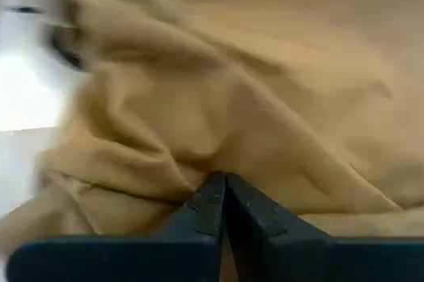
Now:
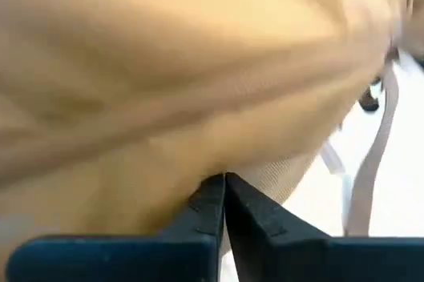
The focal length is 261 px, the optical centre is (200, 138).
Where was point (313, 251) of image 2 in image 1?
on the gripper
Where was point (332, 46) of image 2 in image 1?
out of view
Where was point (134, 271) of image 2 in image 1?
on the gripper
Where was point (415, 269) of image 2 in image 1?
on the gripper
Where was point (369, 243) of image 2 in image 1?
on the gripper
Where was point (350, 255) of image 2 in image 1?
on the gripper
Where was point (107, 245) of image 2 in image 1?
on the gripper
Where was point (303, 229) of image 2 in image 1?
on the gripper
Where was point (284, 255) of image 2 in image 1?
on the gripper
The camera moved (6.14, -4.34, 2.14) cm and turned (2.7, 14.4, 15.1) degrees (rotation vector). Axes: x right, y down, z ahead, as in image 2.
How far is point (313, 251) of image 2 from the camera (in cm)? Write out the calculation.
Match in image 1: it moves with the camera, so can't triangulate
Depth ~ 4.0 cm
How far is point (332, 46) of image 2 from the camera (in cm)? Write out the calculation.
Match in image 1: out of view, so can't triangulate
Depth ~ 12.5 cm
